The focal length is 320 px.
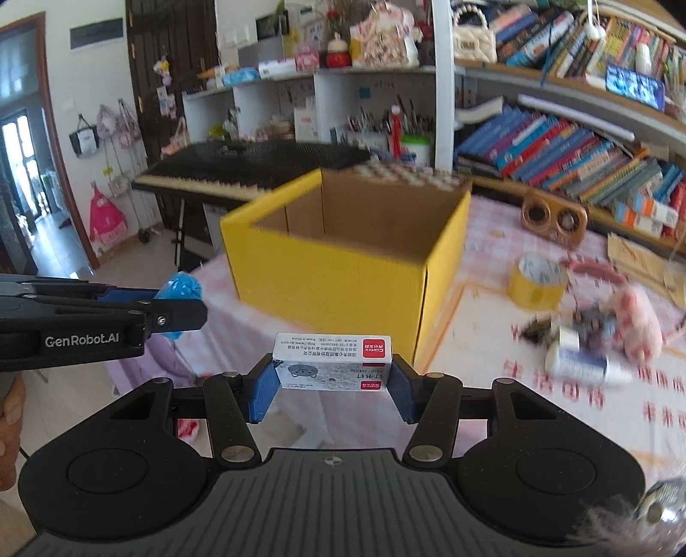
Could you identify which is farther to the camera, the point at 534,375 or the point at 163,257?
the point at 163,257

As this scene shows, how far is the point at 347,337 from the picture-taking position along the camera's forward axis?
0.434ft

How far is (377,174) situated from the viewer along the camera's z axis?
0.69 meters

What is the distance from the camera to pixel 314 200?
1.623 ft

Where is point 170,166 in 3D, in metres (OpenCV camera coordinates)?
(-0.624, -0.461, 1.070)

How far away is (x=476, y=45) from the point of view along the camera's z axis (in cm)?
50.3

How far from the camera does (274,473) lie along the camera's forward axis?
51 mm

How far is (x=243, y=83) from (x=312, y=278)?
108.1 cm

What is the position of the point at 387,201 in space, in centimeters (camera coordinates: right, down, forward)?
(8.2, -12.3, 45.3)

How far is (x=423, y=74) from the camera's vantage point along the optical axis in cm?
84.1

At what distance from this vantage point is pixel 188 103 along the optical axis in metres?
1.22

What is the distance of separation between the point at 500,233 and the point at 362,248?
0.27 m

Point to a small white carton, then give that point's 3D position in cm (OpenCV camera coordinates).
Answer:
(332, 362), at (0.0, 3.1, 12.5)

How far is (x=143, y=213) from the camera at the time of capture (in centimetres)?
228.0

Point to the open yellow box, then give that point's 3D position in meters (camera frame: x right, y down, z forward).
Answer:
(343,262), at (0.010, -0.020, 0.278)

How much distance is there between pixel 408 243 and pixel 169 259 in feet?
6.47

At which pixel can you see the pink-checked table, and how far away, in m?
(487,246), 0.500 m

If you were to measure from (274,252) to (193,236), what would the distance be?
2.07 m

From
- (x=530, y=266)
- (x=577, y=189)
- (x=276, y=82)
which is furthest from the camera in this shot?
(x=276, y=82)

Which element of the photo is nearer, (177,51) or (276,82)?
(276,82)
